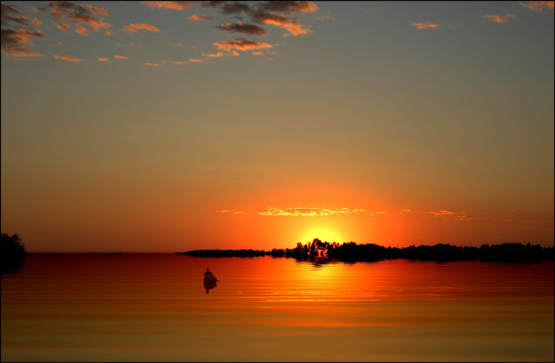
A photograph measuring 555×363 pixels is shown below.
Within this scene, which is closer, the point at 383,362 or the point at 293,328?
the point at 383,362

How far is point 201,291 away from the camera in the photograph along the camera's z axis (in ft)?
164

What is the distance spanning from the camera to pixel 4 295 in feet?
141

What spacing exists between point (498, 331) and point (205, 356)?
618 inches

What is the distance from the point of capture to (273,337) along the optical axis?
24594mm

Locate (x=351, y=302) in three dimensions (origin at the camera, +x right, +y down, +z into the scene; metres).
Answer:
(5.81, 9.45, 39.50)

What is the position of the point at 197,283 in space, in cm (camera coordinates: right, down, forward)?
(-1006, 1277, 6334)

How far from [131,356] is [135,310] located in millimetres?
14252

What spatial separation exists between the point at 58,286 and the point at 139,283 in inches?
373

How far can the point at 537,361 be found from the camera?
2017cm

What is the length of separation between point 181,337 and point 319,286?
32.4m

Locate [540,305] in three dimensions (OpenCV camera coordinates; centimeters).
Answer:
(1975, 932, 3778)

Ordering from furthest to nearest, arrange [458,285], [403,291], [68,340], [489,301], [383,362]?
[458,285] > [403,291] > [489,301] > [68,340] > [383,362]

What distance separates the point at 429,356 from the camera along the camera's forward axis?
20.8m

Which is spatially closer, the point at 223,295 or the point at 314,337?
the point at 314,337

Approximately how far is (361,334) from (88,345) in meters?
13.0

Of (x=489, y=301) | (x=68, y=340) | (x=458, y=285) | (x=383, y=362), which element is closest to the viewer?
(x=383, y=362)

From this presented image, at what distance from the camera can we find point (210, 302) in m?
39.2

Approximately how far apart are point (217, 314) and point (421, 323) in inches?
490

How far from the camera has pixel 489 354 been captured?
21.2 metres

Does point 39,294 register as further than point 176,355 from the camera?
Yes

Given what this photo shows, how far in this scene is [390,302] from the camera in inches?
1566

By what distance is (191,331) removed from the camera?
2597 cm
